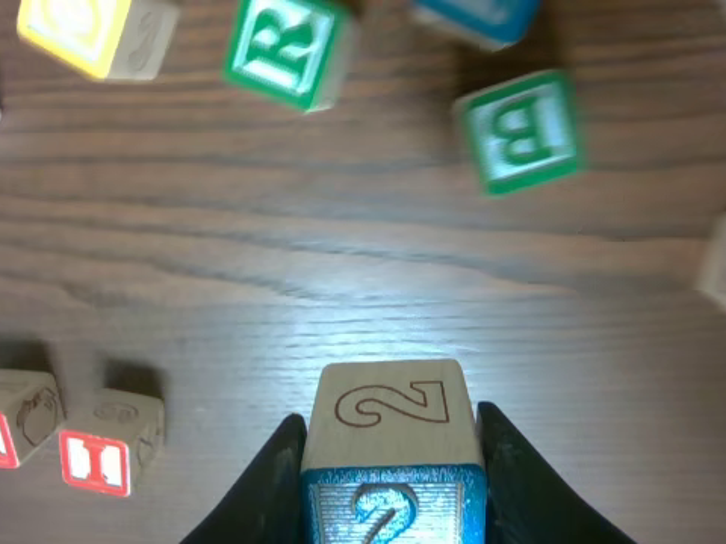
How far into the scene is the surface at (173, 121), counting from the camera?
184 millimetres

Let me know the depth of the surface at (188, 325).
214 millimetres

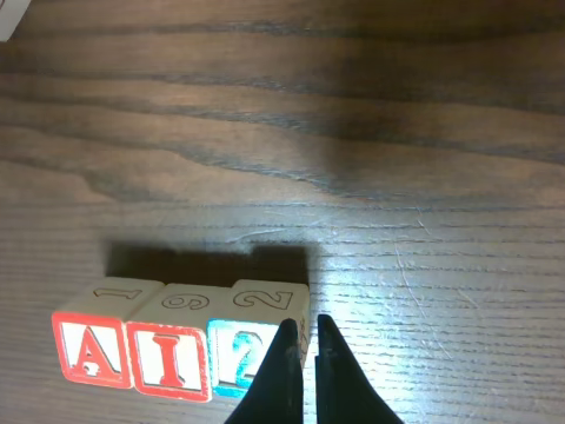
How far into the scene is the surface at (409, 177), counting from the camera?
128 millimetres

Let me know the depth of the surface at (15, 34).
147 millimetres

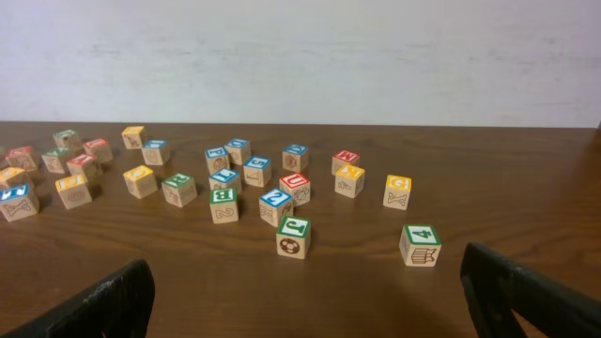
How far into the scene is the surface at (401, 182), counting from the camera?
386 millimetres

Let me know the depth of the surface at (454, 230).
355 millimetres

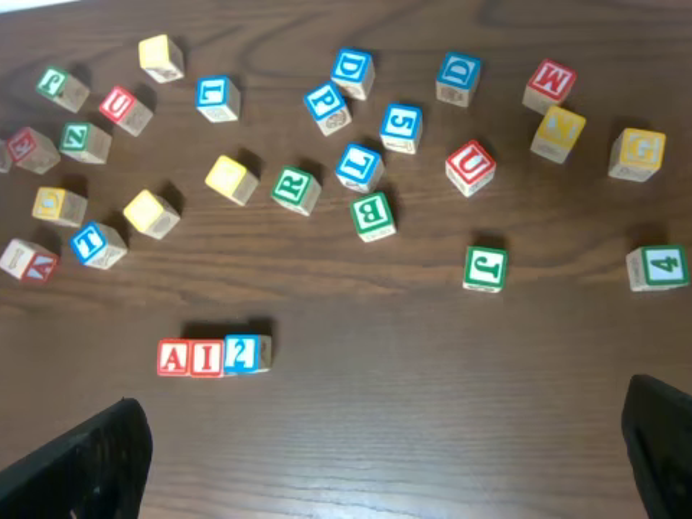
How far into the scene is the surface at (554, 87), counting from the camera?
374 millimetres

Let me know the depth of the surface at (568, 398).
356 millimetres

